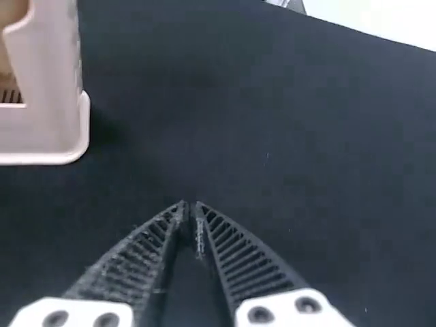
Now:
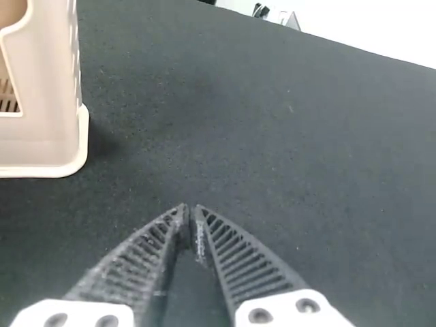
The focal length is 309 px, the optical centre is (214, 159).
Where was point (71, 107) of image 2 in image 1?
[71, 98]
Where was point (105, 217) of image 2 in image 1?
[106, 205]
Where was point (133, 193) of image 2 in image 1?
[134, 182]
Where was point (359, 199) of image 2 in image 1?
[355, 190]
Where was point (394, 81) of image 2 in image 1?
[396, 71]
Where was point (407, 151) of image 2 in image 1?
[406, 142]
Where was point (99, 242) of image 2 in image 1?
[100, 230]
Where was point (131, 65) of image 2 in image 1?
[131, 52]
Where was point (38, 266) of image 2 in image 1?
[42, 251]
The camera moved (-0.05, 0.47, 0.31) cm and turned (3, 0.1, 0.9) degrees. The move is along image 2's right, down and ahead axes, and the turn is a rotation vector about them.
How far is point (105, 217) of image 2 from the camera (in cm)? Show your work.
Same point in image 1: (106, 205)
Lens distortion: small
Corrected for the turn = (106, 205) rotated by (-3, -0.1, -0.9) degrees = (105, 223)
Disparity in y = 223 - 217 = 6 px, too small to triangulate
Depth by eye: about 19.2 cm
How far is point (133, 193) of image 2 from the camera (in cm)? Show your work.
Same point in image 1: (134, 182)
Lens distortion: small
Corrected for the turn = (134, 182) rotated by (-3, -0.1, -0.9) degrees = (133, 200)
Disparity in y = 200 - 193 = 7 px, too small to triangulate
Depth by eye: about 20.6 cm
